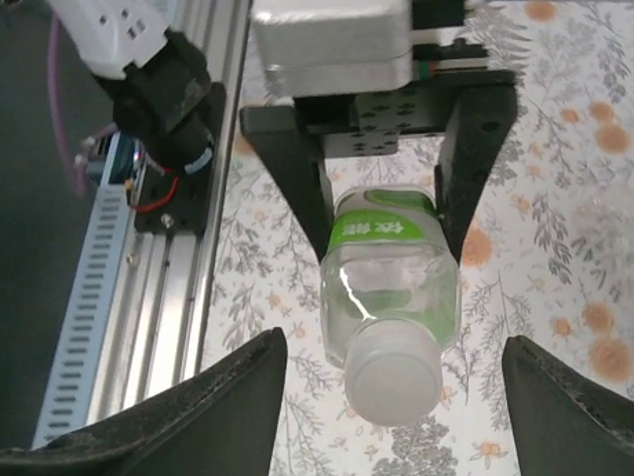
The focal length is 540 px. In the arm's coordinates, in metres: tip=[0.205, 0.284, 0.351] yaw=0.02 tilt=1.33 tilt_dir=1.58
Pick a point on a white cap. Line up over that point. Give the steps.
White cap: at (394, 375)
Where the gripper would land: (391, 372)
Error right in the image ≈ 0.001 m
Error up in the image ≈ 0.000 m
Image right, in the arm's axes = (cos(yaw), sin(yaw)) = (cos(0.02), sin(0.02)) = (1.000, 0.020)
Image up, in the arm's axes = (-sin(yaw), cos(yaw)) = (-0.020, 1.000)
Move = error right × image right + error up × image up = 0.001 × (1.000, 0.020) + 0.000 × (-0.020, 1.000) = (0.001, 0.000) m
Target = tip + move = (0.205, 0.284) + (0.001, 0.000) = (0.206, 0.284) m
Distance to move = √(0.001² + 0.000²) = 0.001 m
Lined up to begin with (within 0.02 m)? 0.001 < 0.02, so yes
